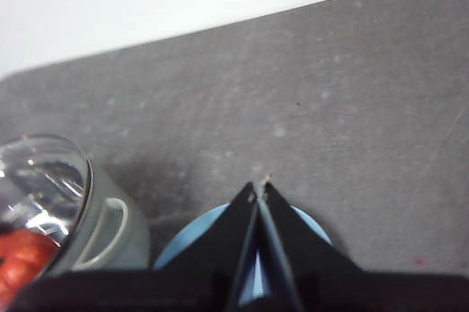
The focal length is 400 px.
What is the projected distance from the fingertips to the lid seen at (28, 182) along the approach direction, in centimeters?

Roughly 28.3 cm.

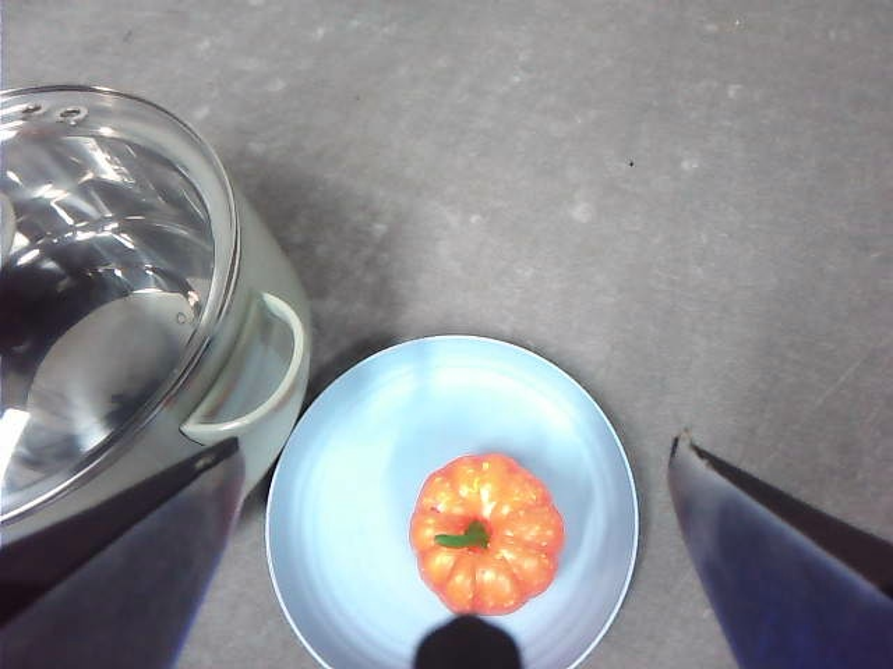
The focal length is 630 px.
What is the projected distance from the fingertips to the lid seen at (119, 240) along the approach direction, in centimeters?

Roughly 26.2 cm.

